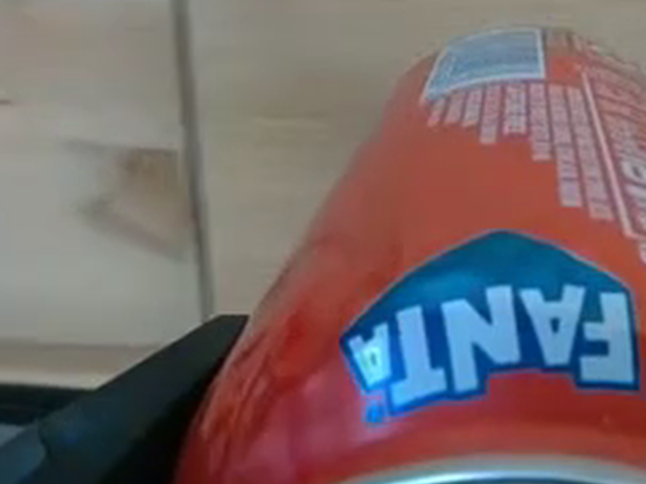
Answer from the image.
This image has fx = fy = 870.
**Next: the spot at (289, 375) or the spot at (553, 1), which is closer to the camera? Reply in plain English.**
I'd say the spot at (289, 375).

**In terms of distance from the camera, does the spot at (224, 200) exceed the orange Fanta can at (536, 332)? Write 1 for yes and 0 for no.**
1

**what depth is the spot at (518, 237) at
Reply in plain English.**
67 millimeters.

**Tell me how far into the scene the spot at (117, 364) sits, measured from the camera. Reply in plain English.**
Depth: 318 millimeters.

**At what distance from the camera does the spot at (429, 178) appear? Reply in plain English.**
It's 82 millimeters away.

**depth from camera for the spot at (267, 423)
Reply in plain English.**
66 millimeters or so.

